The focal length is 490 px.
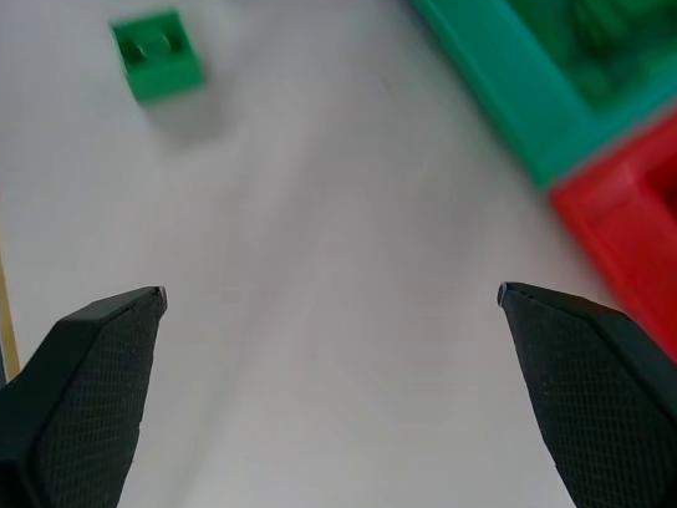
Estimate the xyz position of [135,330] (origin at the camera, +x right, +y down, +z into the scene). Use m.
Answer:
(-0.036, 0.014, 0.085)

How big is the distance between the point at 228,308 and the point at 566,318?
14.5 cm

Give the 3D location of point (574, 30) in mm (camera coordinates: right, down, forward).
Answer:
(118, -113, 254)

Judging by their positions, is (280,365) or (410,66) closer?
(280,365)

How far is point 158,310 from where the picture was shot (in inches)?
3.95

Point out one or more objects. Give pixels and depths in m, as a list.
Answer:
- small brick (156, 57): 0.223 m

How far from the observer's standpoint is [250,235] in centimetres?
21.4

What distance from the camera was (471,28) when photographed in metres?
0.22

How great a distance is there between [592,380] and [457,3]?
201mm

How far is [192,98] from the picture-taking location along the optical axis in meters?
0.24

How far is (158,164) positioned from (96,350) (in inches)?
6.82

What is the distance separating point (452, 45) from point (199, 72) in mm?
120

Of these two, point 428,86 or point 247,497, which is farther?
point 428,86

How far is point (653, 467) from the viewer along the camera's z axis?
0.06 m

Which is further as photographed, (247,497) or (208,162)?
(208,162)

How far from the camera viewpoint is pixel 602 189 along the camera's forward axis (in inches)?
7.18

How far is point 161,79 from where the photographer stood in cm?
22.4

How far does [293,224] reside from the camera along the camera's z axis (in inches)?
8.54
